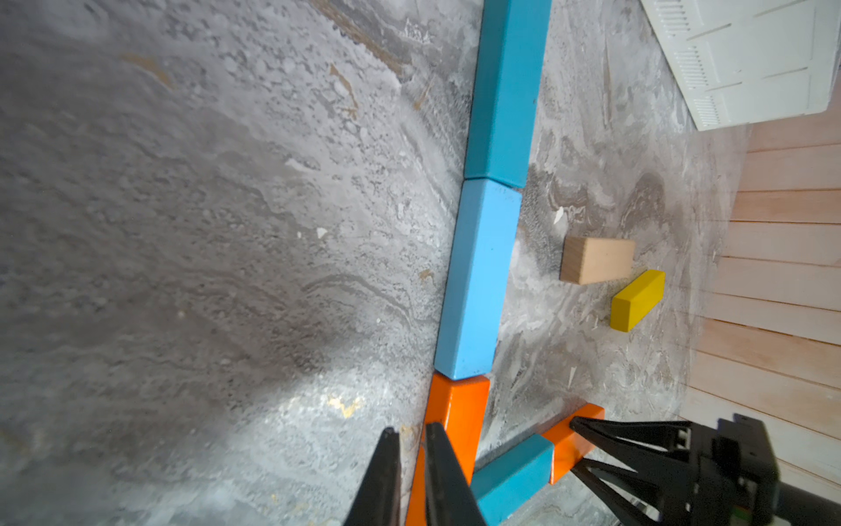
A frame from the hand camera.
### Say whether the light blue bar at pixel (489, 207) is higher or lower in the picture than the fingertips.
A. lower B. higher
B

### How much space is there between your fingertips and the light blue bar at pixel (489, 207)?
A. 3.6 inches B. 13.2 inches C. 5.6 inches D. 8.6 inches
A

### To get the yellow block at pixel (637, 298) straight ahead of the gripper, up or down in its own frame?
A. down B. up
A

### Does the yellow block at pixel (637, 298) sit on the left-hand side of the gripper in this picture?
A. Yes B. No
B

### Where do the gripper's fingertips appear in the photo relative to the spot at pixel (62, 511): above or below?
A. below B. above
B

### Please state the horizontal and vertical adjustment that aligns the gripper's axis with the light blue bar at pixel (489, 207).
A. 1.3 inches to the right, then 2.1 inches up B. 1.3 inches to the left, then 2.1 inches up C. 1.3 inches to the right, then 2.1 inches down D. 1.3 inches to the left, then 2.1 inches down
A

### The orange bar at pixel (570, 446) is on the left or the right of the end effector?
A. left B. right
B

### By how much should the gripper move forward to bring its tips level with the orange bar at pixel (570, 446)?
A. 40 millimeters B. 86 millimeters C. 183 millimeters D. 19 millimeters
B

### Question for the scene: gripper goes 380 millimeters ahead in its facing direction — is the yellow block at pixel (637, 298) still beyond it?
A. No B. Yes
A

